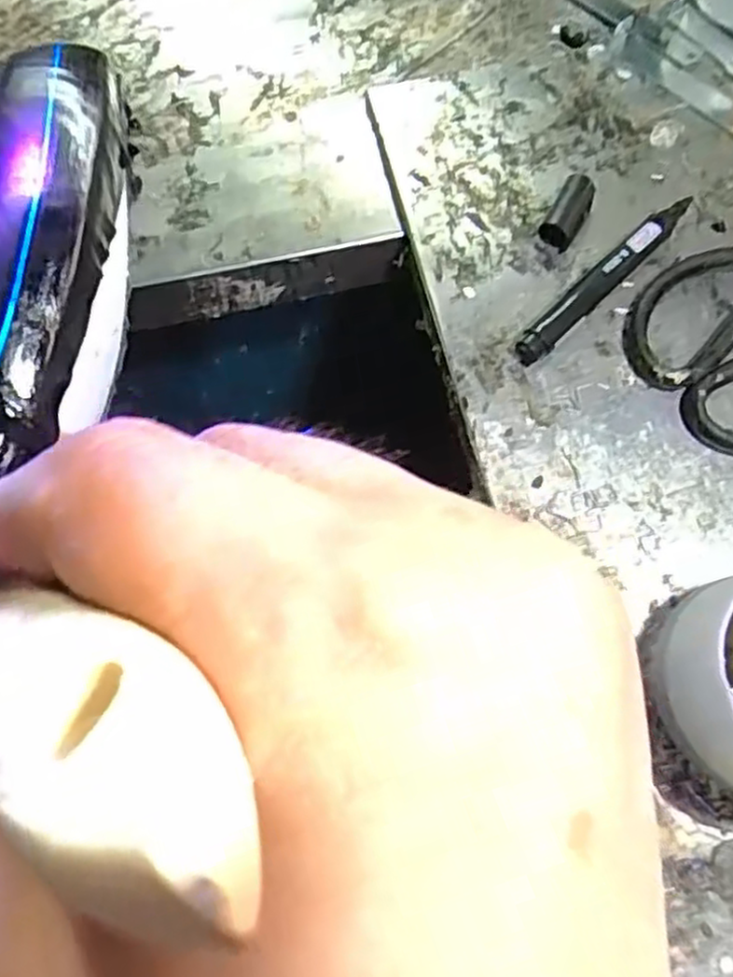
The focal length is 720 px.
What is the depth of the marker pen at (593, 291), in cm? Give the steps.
Opposite edges: (518, 360), (687, 197)
Actual size across the line of sight ≈ 11.9 cm
Size in the image = √((687 − 518)² + (360 − 197)²) = 235 px
Depth = focal length × actual size / size in the image = 720 × 11.9 / 235 = 36.5 cm
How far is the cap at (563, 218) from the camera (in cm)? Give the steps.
Opposite edges: (589, 177), (549, 246)
Actual size across the line of sight ≈ 4.2 cm
Size in the image = √((589 − 549)² + (246 − 177)²) = 80 px
Depth = focal length × actual size / size in the image = 720 × 4.2 / 80 = 37.8 cm
